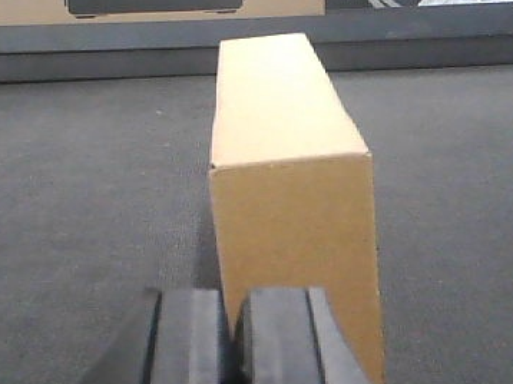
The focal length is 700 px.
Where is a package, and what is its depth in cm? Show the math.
Position in the image: (291, 165)
Opposite edges: (213, 220), (373, 210)
Size in the image = √((373 - 213)² + (220 - 210)²) = 160 px
Real size ≈ 5.5 cm
Distance from the camera = focal length · real size / size in the image = 700 · 5.5 / 160 = 24.1 cm
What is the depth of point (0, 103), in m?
0.89
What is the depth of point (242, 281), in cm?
25.0
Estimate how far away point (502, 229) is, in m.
0.50
